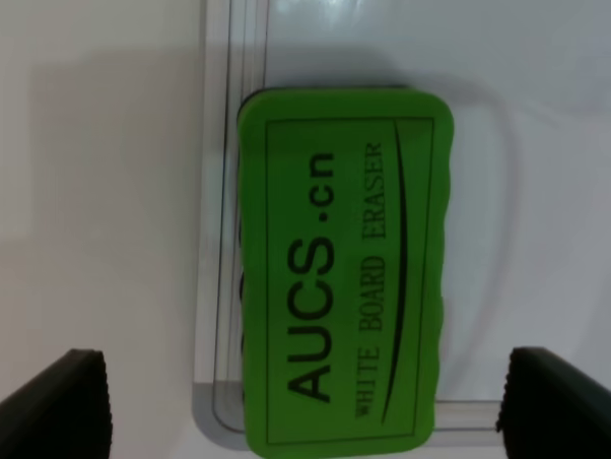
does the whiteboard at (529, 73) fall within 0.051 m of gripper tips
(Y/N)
N
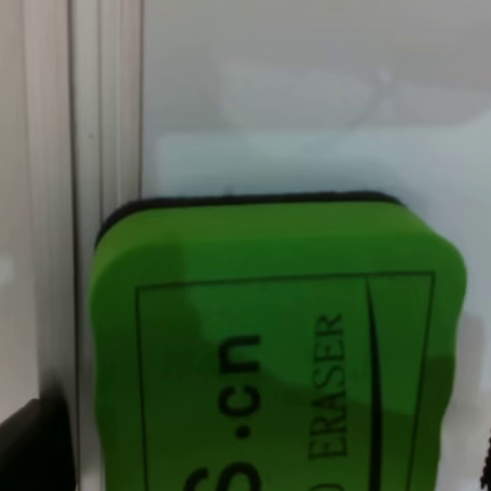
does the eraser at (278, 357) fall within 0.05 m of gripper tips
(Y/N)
Y
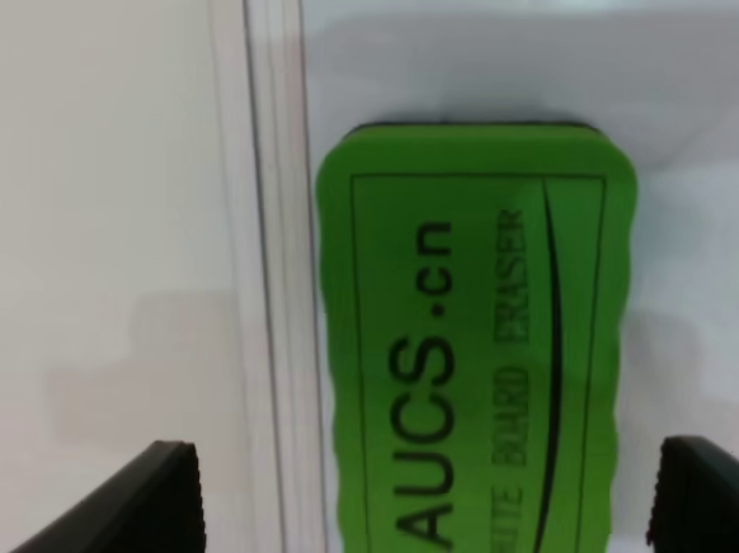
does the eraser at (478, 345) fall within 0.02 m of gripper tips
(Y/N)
N
